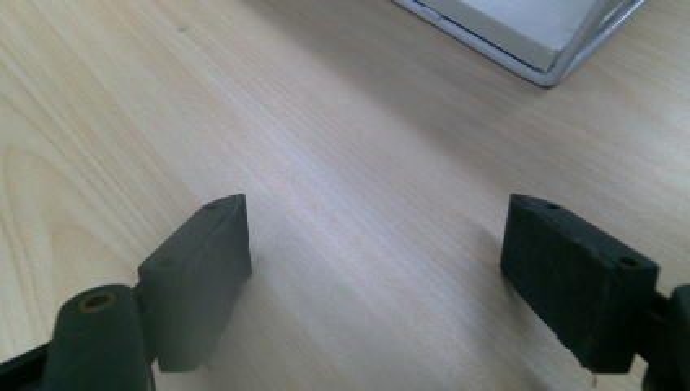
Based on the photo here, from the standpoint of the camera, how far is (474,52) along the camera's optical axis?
14.8 cm

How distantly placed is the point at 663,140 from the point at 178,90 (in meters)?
0.18

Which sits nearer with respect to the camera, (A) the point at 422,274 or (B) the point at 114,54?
(A) the point at 422,274

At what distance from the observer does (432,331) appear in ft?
0.31

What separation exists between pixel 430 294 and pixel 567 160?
0.07m

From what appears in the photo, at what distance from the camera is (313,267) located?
0.10m

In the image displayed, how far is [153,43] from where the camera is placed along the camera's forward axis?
0.15 metres

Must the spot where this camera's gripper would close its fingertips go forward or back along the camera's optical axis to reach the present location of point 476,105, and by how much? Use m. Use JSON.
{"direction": "forward", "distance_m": 0.021}

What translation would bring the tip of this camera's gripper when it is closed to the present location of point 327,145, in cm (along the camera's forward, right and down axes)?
(1.3, -1.5, -2.4)

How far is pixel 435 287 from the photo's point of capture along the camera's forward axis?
100 mm

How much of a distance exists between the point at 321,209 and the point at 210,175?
0.132 ft

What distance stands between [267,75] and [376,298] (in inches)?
3.84

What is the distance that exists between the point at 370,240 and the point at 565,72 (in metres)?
0.10

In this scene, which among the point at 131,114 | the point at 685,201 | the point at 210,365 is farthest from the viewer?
the point at 131,114

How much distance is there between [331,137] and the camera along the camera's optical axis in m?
0.13

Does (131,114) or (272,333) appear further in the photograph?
(131,114)

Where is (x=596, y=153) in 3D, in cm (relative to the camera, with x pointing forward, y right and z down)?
(12.2, 8.8, -1.4)

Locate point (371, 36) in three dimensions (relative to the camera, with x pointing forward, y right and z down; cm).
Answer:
(15.4, 1.2, -6.9)

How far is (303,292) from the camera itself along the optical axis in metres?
0.10

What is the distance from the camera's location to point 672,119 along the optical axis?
0.422 feet

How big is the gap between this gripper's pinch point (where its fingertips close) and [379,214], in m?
0.002

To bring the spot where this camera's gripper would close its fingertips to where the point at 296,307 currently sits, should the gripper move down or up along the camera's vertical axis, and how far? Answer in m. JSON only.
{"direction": "down", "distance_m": 0.025}

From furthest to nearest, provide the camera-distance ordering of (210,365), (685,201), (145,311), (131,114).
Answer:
(131,114), (685,201), (210,365), (145,311)

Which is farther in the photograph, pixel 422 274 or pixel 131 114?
pixel 131 114

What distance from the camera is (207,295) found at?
6.8cm

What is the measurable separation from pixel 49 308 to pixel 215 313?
0.06 m

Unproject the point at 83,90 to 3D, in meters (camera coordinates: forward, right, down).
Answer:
(0.140, -0.104, -0.042)
